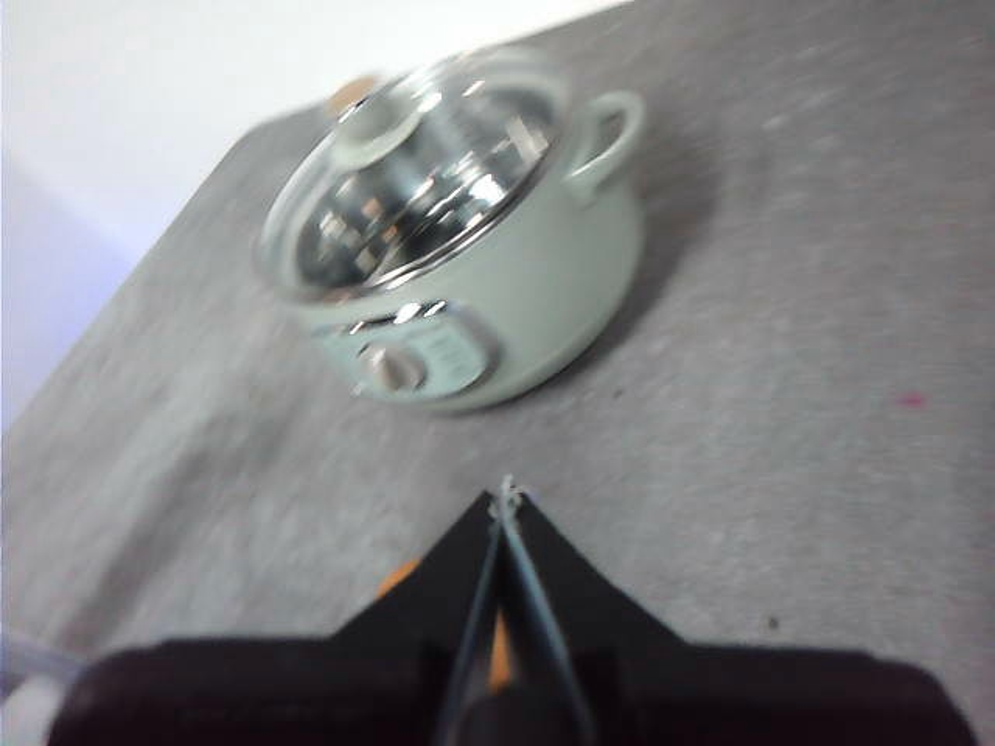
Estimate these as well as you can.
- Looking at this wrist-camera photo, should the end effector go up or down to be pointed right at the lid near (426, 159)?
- Move up in the image.
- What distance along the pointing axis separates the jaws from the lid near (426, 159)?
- Close to 17.1 in.
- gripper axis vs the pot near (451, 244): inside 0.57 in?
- No.
